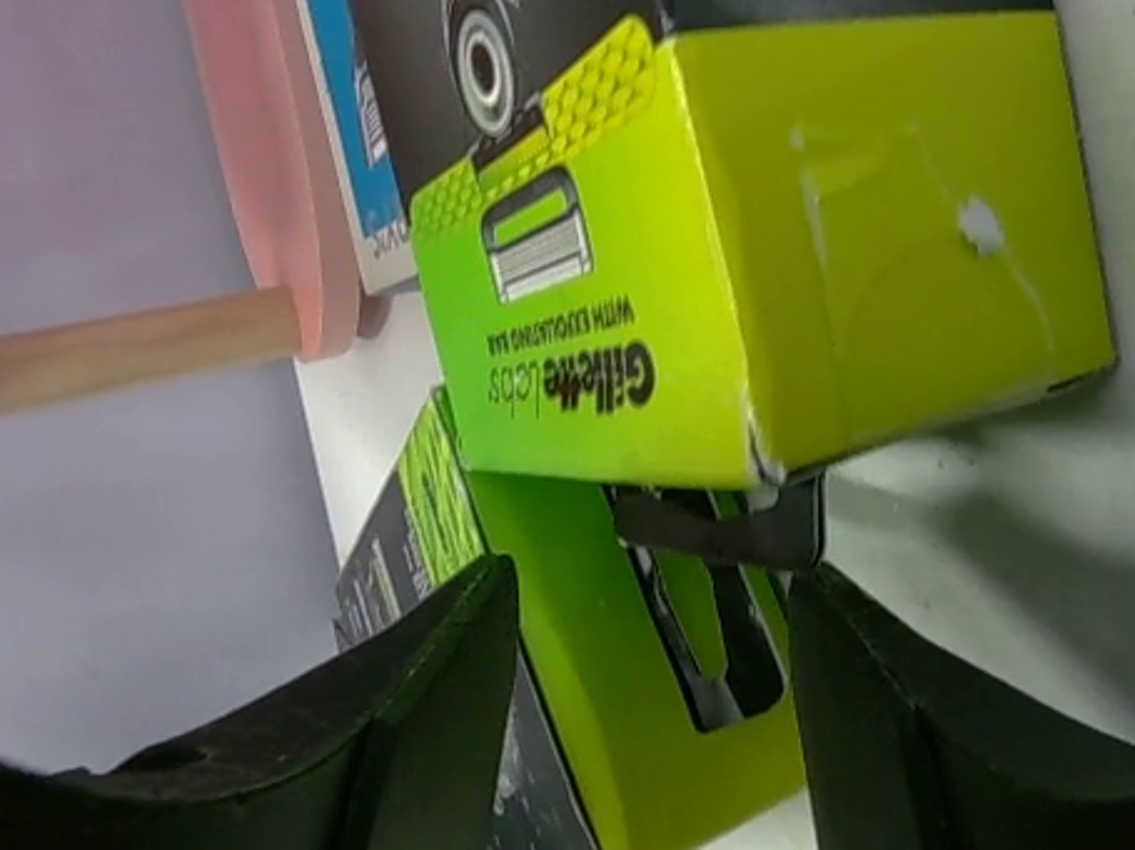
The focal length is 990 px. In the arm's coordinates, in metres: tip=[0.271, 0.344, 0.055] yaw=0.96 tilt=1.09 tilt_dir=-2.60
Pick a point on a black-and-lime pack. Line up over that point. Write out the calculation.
Black-and-lime pack: pixel (727, 110)
Spot straight below the gripper: (701, 544)
Gap right in the image ≈ 0.024 m
Gap up in the image ≈ 0.070 m
Image right, in the arm's axes = (cos(yaw), sin(yaw)) = (cos(0.96), sin(0.96)) = (0.574, 0.819)
Image up, in the arm's axes = (-sin(yaw), cos(yaw)) = (-0.819, 0.574)
Move = gap right × image right + gap up × image up = 0.024 × (0.574, 0.819) + 0.070 × (-0.819, 0.574) = (-0.044, 0.060) m
New position = tip + move = (0.271, 0.344) + (-0.044, 0.060) = (0.227, 0.404) m
Distance to move = √((-0.044)² + 0.060²) = 0.074 m
Lined up to begin with (within 0.02 m)? 0.074 ≥ 0.02, so no
